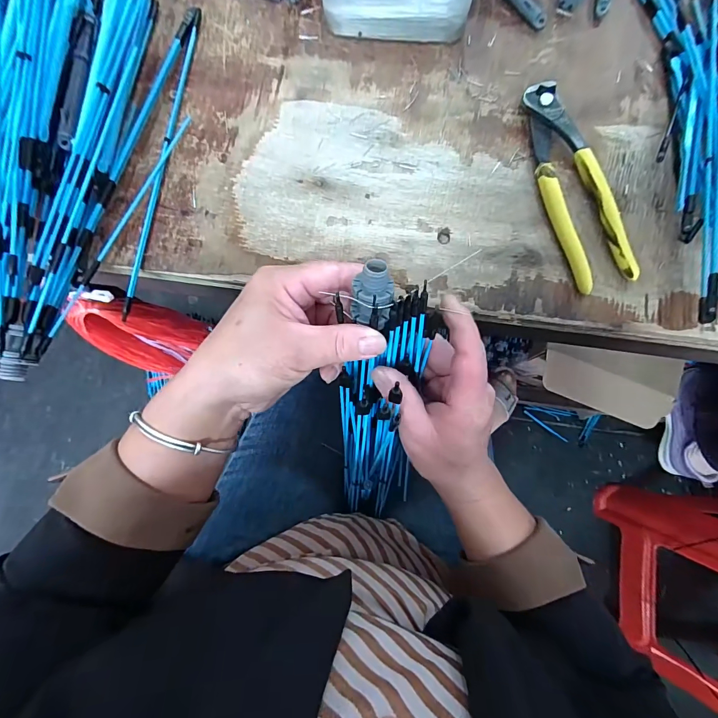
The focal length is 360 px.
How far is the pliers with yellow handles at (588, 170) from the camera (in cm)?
28.0
